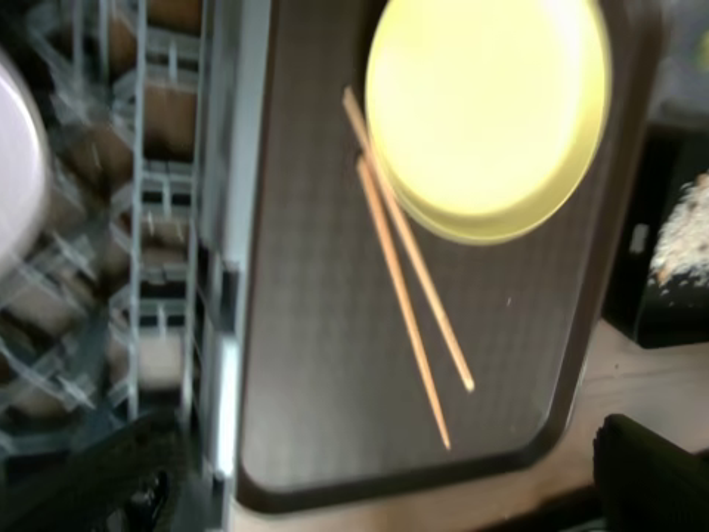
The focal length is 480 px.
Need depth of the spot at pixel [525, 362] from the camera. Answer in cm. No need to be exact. Roughly 40 centimeters.
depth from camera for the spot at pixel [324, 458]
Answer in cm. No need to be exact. Roughly 35 centimeters.
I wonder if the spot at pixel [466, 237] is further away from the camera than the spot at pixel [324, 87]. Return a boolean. True
